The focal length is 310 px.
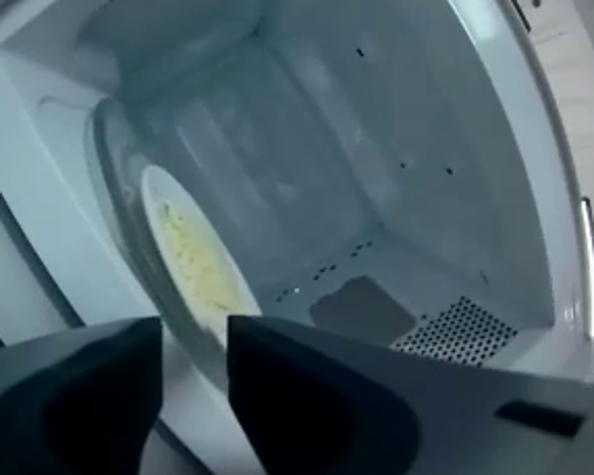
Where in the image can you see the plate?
(187, 264)

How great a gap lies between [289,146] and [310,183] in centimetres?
4.9

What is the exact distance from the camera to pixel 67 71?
0.420ft

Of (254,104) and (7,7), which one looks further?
(254,104)

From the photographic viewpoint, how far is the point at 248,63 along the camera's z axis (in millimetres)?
293

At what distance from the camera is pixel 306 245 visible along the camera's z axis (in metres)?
0.379

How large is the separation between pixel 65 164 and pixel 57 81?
67mm

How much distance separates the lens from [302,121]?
12.88 inches

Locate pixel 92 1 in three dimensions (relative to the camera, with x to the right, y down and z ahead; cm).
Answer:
(-8.6, -10.4, 9.2)

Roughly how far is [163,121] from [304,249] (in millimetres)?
218

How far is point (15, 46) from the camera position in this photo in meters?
0.080

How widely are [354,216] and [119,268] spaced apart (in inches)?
11.94

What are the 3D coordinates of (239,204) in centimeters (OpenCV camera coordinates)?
(-6.2, -3.6, 34.5)

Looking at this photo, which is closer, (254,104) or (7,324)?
(7,324)

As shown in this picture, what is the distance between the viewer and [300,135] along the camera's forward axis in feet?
1.092

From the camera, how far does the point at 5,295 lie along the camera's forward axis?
9.6cm

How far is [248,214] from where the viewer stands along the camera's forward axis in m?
0.351
